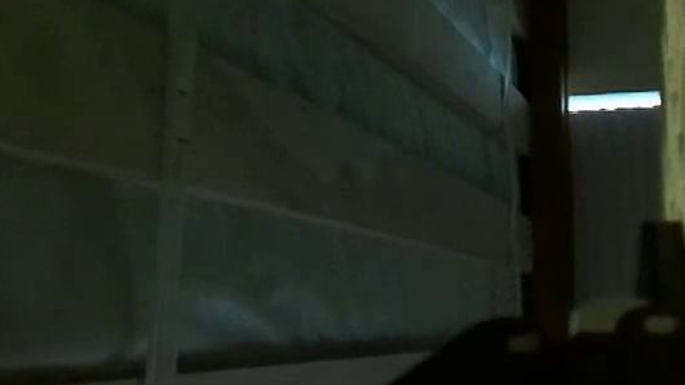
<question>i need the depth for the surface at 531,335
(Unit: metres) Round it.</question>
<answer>About 0.12 metres</answer>
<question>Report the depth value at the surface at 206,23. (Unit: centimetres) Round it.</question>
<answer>About 51 centimetres</answer>
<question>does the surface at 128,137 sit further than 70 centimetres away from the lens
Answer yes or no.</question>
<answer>No</answer>
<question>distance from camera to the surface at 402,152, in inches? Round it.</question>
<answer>About 30 inches</answer>
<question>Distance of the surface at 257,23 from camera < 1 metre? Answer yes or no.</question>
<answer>Yes</answer>
